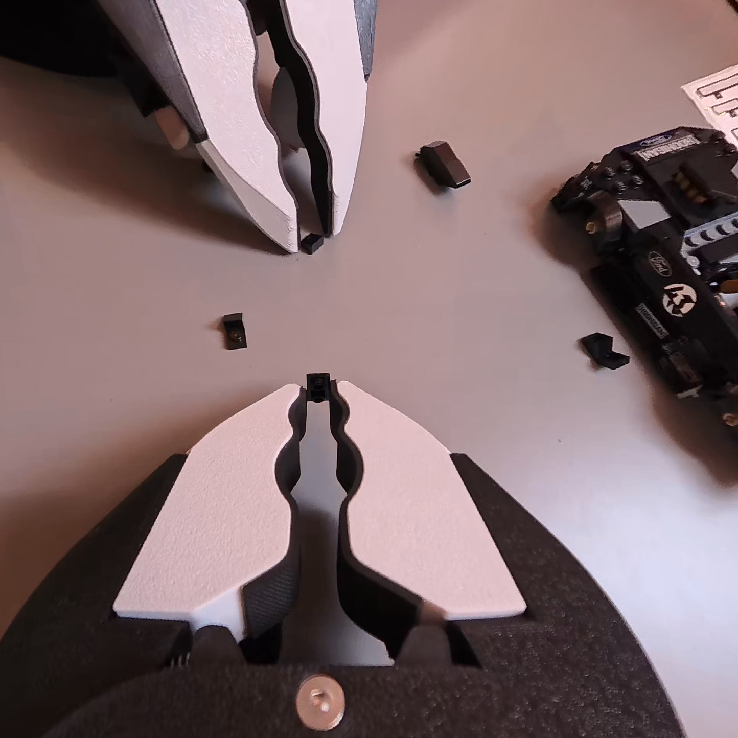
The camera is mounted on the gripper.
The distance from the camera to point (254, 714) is 4cm.
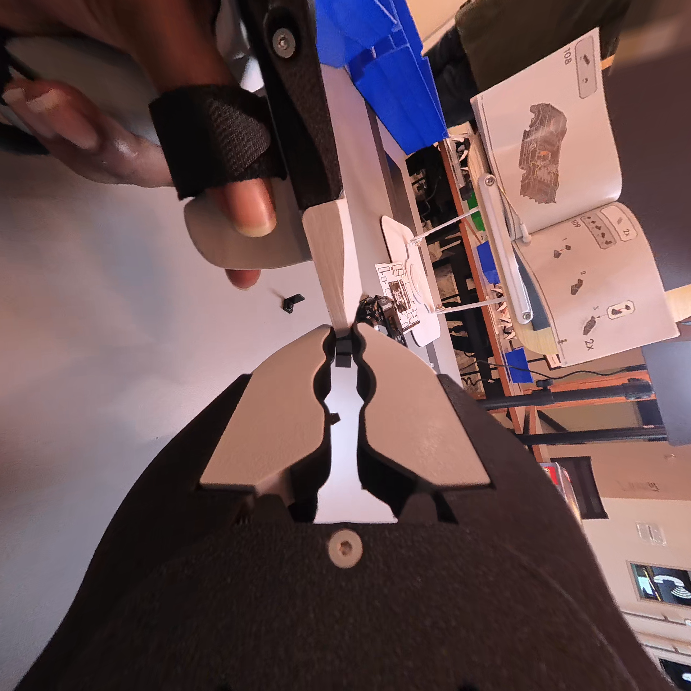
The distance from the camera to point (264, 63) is 7cm.
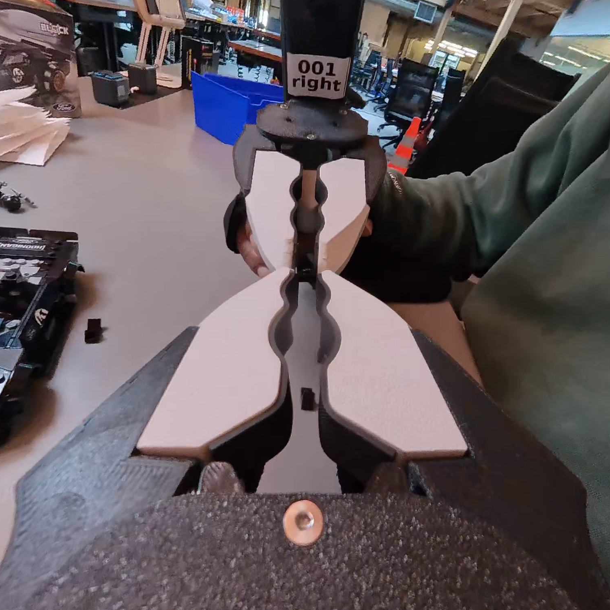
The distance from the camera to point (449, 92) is 316cm.
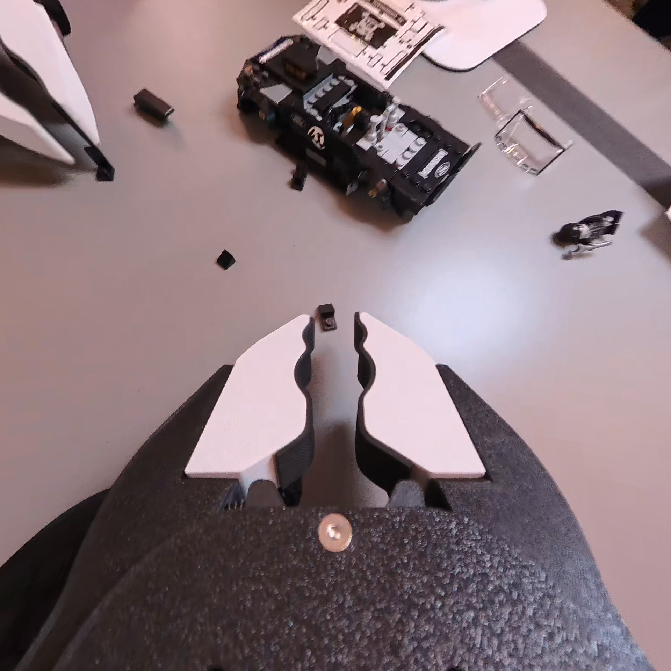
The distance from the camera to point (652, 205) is 23cm.
